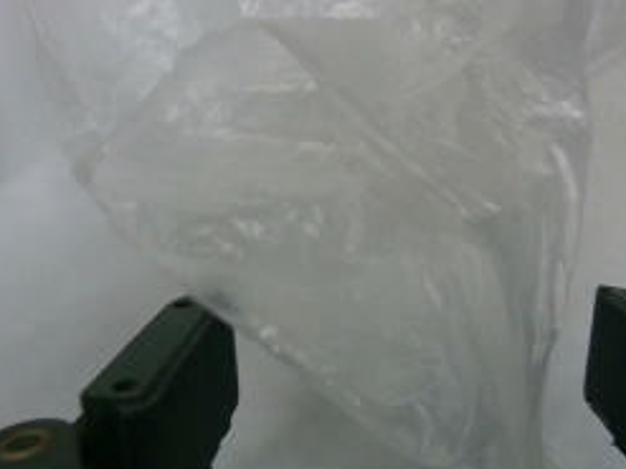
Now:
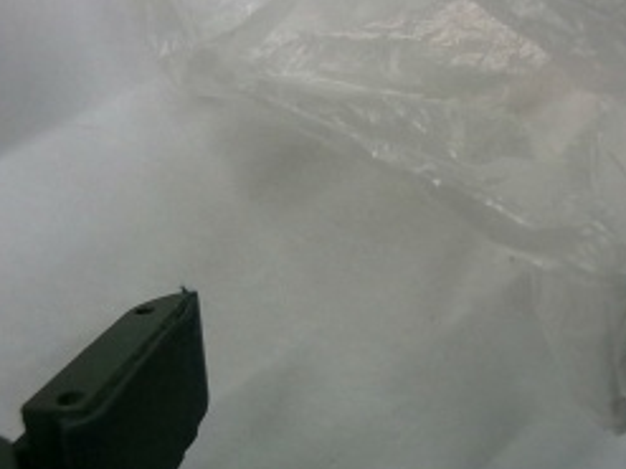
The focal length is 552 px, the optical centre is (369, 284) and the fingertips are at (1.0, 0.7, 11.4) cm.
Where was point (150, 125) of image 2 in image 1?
[69, 195]
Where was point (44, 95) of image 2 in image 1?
out of view
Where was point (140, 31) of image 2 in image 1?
[50, 102]
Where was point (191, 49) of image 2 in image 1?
[90, 134]
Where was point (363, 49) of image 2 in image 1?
[281, 102]
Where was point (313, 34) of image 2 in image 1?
[229, 89]
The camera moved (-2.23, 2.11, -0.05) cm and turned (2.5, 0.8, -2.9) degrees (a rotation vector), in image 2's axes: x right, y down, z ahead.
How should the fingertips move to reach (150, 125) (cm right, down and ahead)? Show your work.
In image 1: (69, 195)
Lens distortion: small
With the camera's turn undone = (69, 195) rotated by (-2.5, -0.8, 2.9) degrees = (65, 204)
Disparity in x = 65 - 150 = -85 px
Pixels from centre = 65 - 369 = -304 px
Depth = (focal length × move right - pixels from centre × move ahead) / disparity = (552 × (-2.23) - (-304) × (-0.05)) / (-85) = (-1230.96 - 15.2) / (-85) = -1246.16 / (-85) = 14.7 cm
Right of the camera = (x - centre x) × depth / focal length = (150 - 369) × 14.7 / 552 = -5.8 cm
Down from the camera = (y - centre y) × depth / focal length = (125 - 284) × 14.7 / 552 = -4.2 cm
From the fingertips = (right, down, depth) - fingertips = (-5.8, -4.2, 14.7) - (1.0, 0.7, 11.4) = (-6.8, -4.9, 3.3) cm
Between the fingers? no
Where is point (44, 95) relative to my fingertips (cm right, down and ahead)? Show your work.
In image 1: out of view, so can't triangulate
Depth by eye ≈ 14.9 cm
Right of the camera ≈ -8.9 cm
Down from the camera ≈ -5.2 cm
From the fingertips = (right, down, depth) - fingertips = (-8.9, -5.2, 14.9) - (1.0, 0.7, 11.4) = (-9.9, -5.9, 3.5) cm
Between the fingers? no
